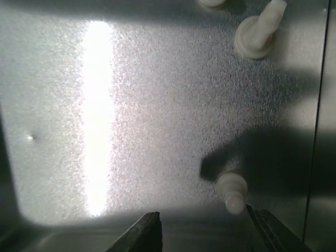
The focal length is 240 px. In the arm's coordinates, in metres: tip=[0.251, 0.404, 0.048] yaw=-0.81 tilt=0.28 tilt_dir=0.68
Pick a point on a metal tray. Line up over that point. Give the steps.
Metal tray: at (48, 142)
Going straight down, the gripper lands at: (208, 191)
Error right in the image ≈ -0.083 m
Error up in the image ≈ 0.028 m
Image right, in the arm's axes = (cos(yaw), sin(yaw)) = (cos(-0.81), sin(-0.81)) = (0.689, -0.724)
Image up, in the arm's axes = (-sin(yaw), cos(yaw)) = (0.724, 0.689)
Move = error right * image right + error up * image up = -0.083 * (0.689, -0.724) + 0.028 * (0.724, 0.689) = (-0.037, 0.079) m
Goal = tip + move = (0.251, 0.404) + (-0.037, 0.079) = (0.214, 0.483) m
Distance to move = sqrt((-0.037)^2 + 0.079^2) = 0.087 m
Lined up already (within 0.02 m)? 0.087 >= 0.02, so no
